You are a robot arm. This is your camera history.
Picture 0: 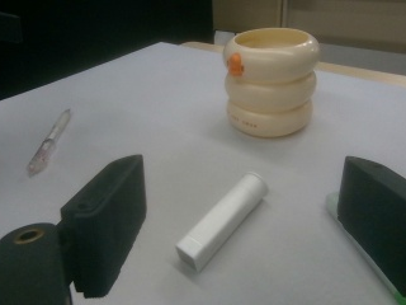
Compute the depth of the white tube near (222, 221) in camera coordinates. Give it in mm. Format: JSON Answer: {"answer_mm": 201}
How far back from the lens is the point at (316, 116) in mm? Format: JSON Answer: {"answer_mm": 339}
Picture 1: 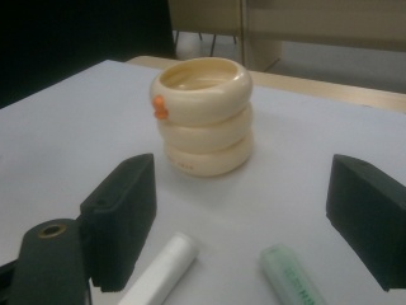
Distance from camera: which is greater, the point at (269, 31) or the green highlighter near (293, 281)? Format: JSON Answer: {"answer": "point at (269, 31)"}
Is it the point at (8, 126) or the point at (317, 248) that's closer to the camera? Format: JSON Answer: {"answer": "point at (317, 248)"}
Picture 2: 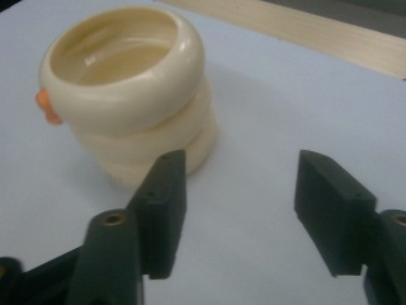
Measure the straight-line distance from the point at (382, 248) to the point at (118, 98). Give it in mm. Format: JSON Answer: {"answer_mm": 134}
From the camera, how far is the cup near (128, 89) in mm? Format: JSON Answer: {"answer_mm": 148}
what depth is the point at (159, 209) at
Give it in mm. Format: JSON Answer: {"answer_mm": 72}
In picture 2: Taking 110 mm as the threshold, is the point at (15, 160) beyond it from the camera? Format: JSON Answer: {"answer": true}
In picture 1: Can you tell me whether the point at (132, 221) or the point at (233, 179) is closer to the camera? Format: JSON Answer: {"answer": "point at (132, 221)"}
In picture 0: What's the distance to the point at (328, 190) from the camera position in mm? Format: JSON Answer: {"answer_mm": 241}
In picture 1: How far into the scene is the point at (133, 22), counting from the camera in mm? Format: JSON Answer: {"answer_mm": 1116}
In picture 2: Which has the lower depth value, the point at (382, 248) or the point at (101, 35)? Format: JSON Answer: {"answer": "point at (382, 248)"}
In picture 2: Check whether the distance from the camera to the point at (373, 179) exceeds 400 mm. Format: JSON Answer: {"answer": false}
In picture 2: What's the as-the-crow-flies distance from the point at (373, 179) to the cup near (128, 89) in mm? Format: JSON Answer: {"answer_mm": 183}
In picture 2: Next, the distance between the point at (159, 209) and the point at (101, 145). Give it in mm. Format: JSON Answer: {"answer_mm": 125}
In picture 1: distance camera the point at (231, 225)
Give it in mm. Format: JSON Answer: {"answer_mm": 244}
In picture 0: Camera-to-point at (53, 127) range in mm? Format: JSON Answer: {"answer_mm": 370}
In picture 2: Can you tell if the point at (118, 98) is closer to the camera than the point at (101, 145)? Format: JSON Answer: {"answer": true}
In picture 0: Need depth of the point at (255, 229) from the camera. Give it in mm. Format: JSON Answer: {"answer_mm": 217}
